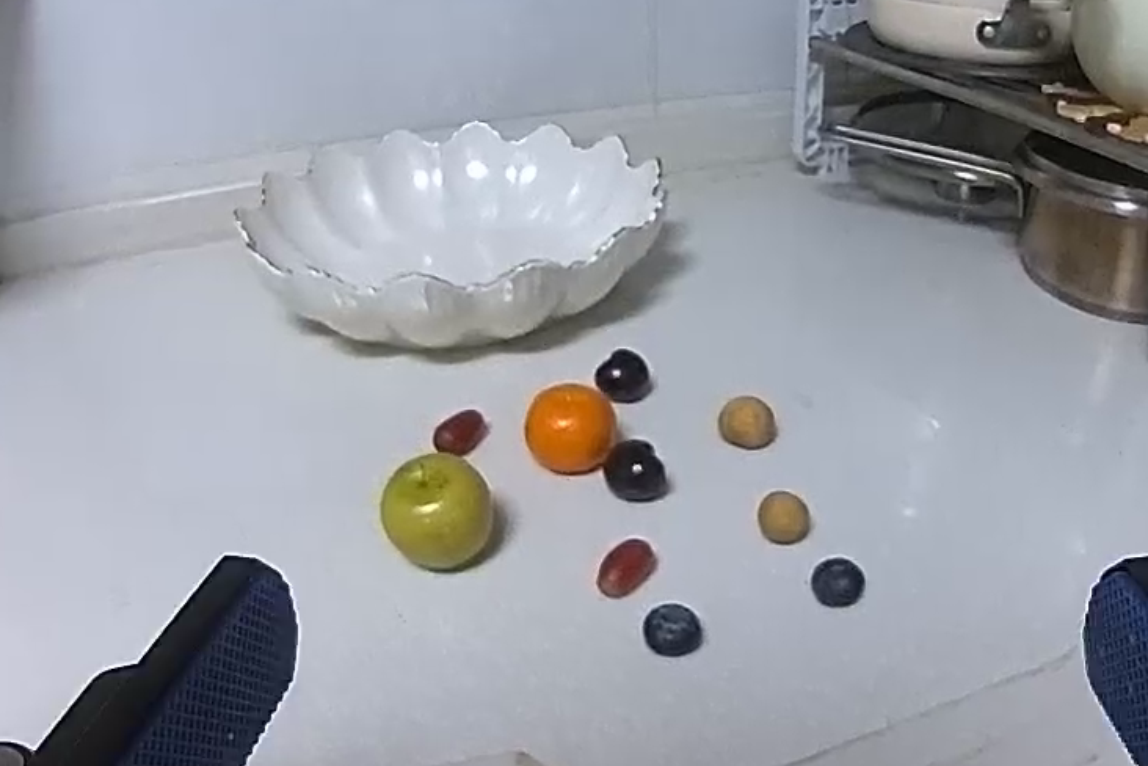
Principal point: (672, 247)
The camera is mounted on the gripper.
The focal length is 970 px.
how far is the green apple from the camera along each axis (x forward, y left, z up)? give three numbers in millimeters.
(376, 102, -92)

